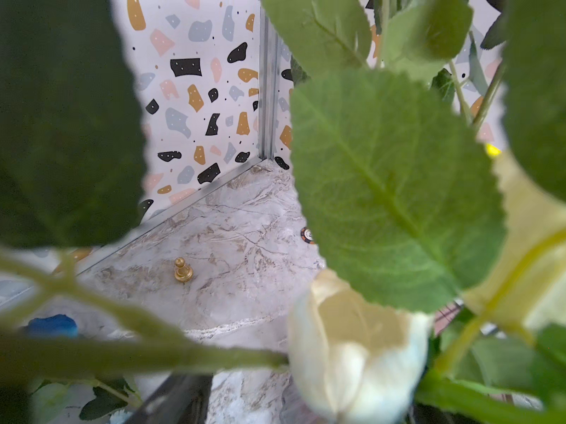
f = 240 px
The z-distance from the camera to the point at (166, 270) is 37.6 centimetres.
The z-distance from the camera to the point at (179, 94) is 41.0 centimetres.
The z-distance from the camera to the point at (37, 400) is 22.7 centimetres.
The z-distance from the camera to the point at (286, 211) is 48.4 centimetres.
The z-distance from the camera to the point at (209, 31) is 40.5 centimetres.
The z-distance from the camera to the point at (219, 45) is 42.8 centimetres.
